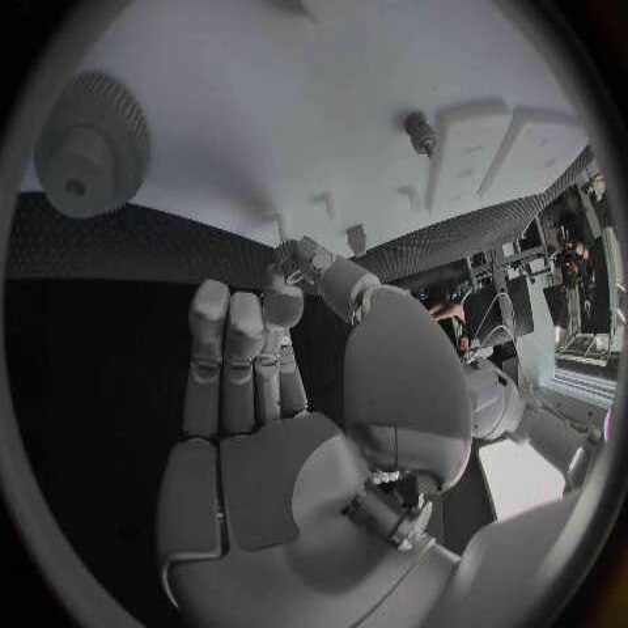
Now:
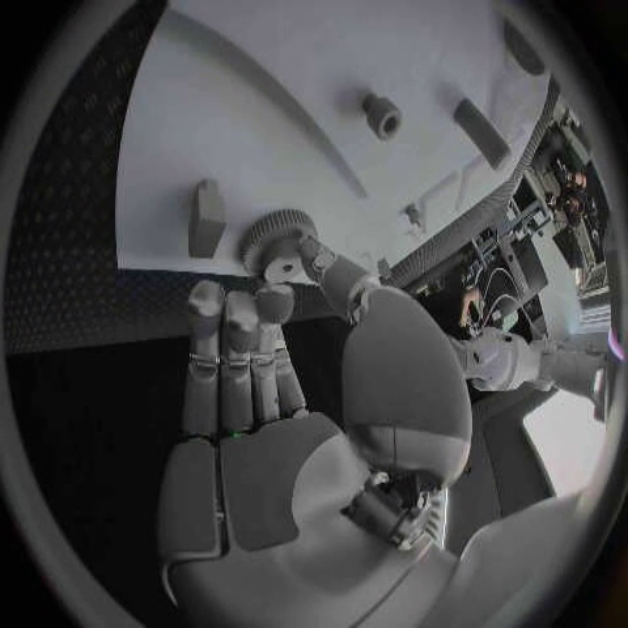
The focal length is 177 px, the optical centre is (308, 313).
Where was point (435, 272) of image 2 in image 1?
[421, 279]
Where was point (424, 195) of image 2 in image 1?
[445, 111]
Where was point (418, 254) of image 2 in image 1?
[410, 244]
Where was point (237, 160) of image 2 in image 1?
out of view
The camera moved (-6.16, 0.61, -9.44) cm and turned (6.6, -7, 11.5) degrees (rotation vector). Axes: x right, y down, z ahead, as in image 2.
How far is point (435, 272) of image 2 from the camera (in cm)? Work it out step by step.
In image 1: (421, 279)
Lens distortion: too large to triangulate
Depth by eye ≈ 112.3 cm
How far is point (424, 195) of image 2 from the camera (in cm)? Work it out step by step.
In image 1: (445, 111)
Lens distortion: too large to triangulate
Depth by eye ≈ 15.0 cm
